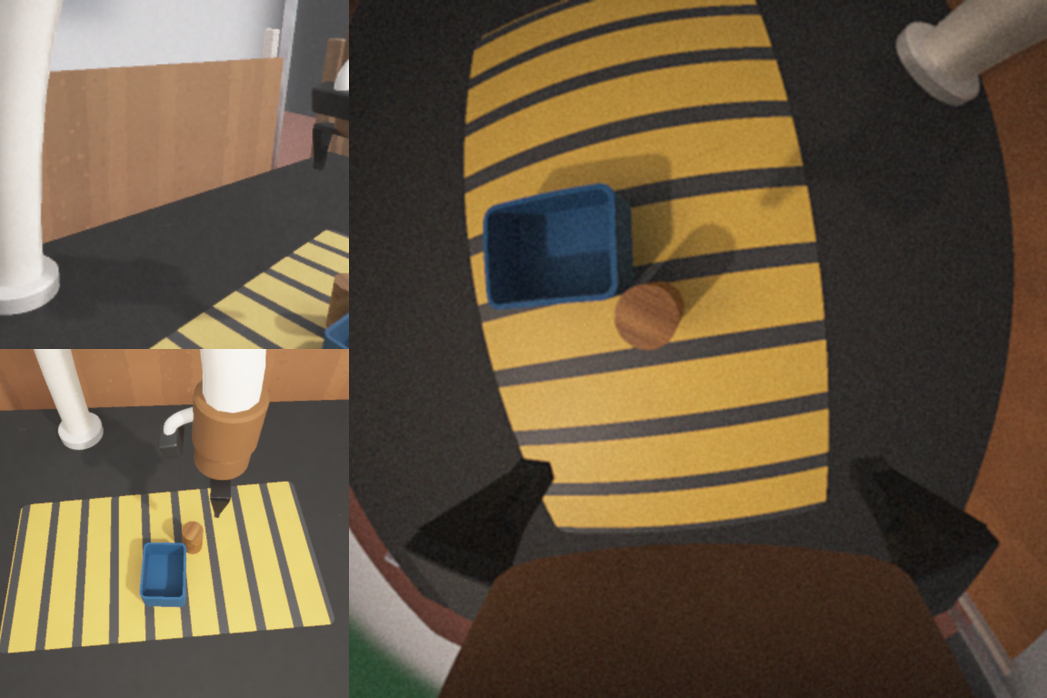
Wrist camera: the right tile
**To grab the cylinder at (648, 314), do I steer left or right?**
left

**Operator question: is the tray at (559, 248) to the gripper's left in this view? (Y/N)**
Y

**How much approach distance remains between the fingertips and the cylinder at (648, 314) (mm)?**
about 89 millimetres

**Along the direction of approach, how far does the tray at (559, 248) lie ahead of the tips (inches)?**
about 5.6 inches

